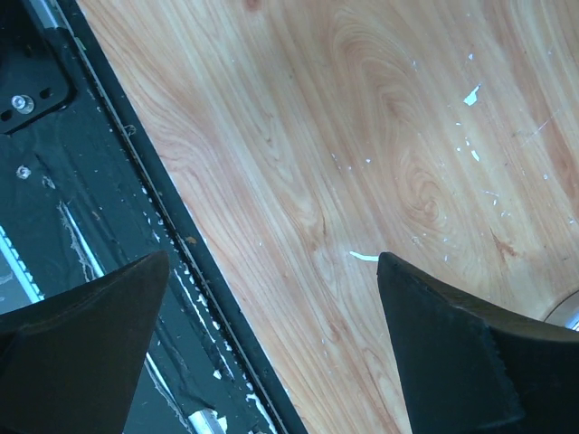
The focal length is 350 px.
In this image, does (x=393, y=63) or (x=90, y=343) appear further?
(x=393, y=63)

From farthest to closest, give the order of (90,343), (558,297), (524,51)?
(558,297) > (524,51) > (90,343)

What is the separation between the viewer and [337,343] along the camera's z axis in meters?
0.280

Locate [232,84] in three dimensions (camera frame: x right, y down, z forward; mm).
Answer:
(-40, -96, 259)

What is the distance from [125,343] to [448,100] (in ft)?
0.833

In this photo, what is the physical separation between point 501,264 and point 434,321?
0.703ft

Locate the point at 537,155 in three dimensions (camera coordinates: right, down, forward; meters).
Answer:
(0.185, -0.044, 0.257)

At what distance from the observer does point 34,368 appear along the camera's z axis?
0.072 m

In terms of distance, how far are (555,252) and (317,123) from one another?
206 mm

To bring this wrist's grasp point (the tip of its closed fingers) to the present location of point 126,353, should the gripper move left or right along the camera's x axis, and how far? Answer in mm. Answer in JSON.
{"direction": "left", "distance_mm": 45}

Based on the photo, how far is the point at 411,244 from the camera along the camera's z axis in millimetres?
268

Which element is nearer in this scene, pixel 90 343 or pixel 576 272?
pixel 90 343

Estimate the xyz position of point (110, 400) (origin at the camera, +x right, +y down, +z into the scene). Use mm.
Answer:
(-52, 55, 103)

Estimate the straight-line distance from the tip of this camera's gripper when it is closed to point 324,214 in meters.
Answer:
0.126

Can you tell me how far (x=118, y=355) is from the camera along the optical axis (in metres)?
0.107

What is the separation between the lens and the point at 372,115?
258 millimetres

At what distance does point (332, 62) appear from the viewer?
0.255 m

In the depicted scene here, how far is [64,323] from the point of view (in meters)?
0.081

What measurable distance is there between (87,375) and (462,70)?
282 millimetres

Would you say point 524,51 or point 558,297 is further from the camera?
point 558,297

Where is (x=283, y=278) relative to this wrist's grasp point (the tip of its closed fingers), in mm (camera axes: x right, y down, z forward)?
(4, 31, 126)

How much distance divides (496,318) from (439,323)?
15 mm

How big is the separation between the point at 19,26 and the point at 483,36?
0.333 m

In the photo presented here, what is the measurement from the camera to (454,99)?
10.01 inches

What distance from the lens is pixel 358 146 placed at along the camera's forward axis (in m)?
0.261

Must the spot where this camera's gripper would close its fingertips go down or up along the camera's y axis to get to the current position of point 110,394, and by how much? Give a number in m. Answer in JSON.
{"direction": "down", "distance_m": 0.034}

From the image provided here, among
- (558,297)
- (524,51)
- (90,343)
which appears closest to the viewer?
(90,343)
